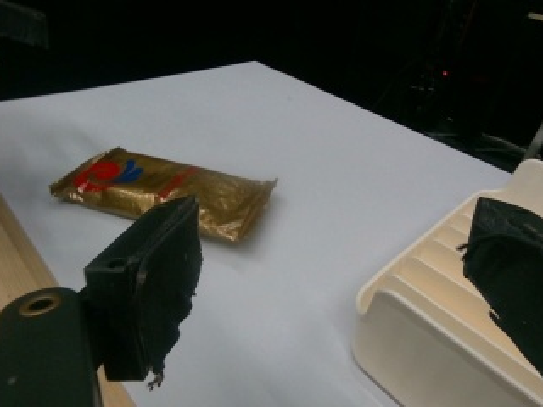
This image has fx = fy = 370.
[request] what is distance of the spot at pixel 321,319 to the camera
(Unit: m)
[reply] 0.272
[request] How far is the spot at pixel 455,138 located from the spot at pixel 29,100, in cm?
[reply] 196.6
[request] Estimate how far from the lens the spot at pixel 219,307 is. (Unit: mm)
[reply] 276
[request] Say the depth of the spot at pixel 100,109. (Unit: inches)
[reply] 20.8
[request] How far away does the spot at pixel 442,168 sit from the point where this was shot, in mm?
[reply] 470
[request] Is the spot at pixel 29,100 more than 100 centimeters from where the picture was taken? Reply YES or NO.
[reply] NO
